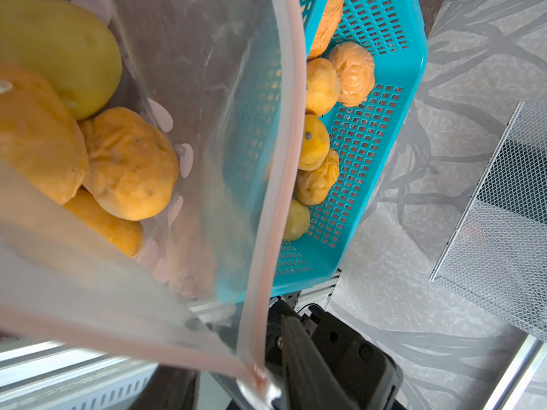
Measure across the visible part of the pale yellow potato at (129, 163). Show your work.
Real size ≈ 7.2 cm
Edge pixels: (126, 109), (133, 220)
Size in pixels = √((133 - 126)² + (220 - 109)²) = 111 px
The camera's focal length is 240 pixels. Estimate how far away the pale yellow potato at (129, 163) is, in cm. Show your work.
Depth = focal length × real size / size in pixels = 240 × 7.2 / 111 = 15.6 cm
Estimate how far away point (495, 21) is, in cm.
53.4
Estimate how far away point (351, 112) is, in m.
0.400
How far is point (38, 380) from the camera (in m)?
0.250
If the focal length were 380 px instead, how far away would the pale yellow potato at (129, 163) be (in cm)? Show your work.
Depth = focal length × real size / size in pixels = 380 × 7.2 / 111 = 24.6 cm
